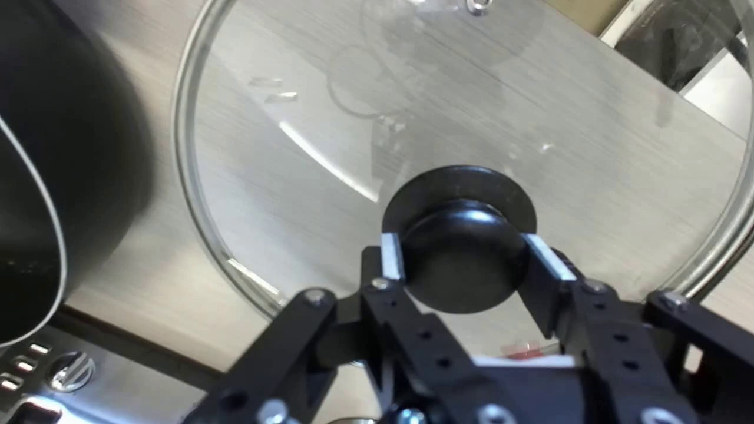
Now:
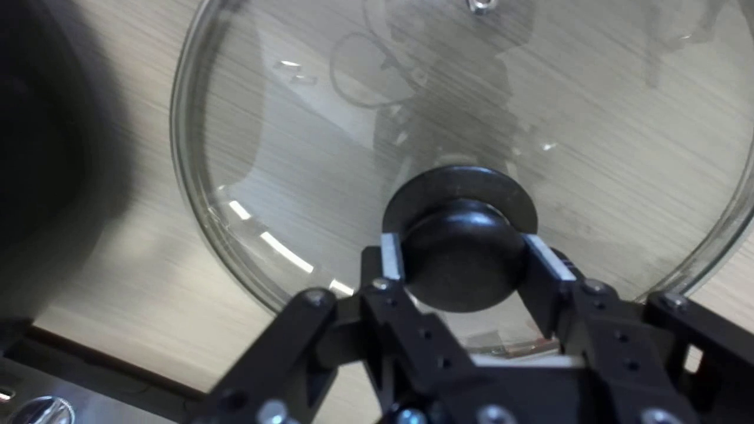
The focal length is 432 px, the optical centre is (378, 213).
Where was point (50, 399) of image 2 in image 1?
[76, 354]
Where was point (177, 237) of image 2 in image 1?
[182, 228]
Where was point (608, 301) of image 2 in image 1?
on the gripper
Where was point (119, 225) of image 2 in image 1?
[141, 219]
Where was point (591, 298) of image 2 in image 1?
on the gripper
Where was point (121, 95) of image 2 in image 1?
[153, 130]
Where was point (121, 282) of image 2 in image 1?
[137, 264]
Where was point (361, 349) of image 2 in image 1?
on the gripper
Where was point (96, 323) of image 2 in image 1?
[112, 299]
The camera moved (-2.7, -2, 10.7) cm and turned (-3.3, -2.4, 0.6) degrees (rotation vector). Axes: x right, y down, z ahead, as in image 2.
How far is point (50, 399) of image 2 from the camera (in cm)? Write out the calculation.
Same point in image 1: (76, 354)
Lens distortion: small
Corrected for the turn = (76, 354) rotated by (3.3, 2.4, -0.6) degrees = (108, 326)
Parallax in y = 326 − 399 = -73 px
Pixels from centre = 326 − 213 = 113 px
Depth = (focal length × move down − pixels from centre × move ahead) / parallax = (432 × (-2) − 113 × 10.7) / (-73) = (-864 − 1209.1) / (-73) = -2073.1 / (-73) = 28.4 cm
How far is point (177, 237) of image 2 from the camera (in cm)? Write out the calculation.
Same point in image 1: (182, 228)
Lens distortion: small
Corrected for the turn = (182, 228) rotated by (3.3, 2.4, -0.6) degrees = (204, 205)
Parallax in y = 205 − 237 = -32 px
Pixels from centre = 205 − 213 = -8 px
Depth = (focal length × move down − pixels from centre × move ahead) / parallax = (432 × (-2) − (-8) × 10.7) / (-32) = (-864 − (-85.6)) / (-32) = -778.4 / (-32) = 24.3 cm
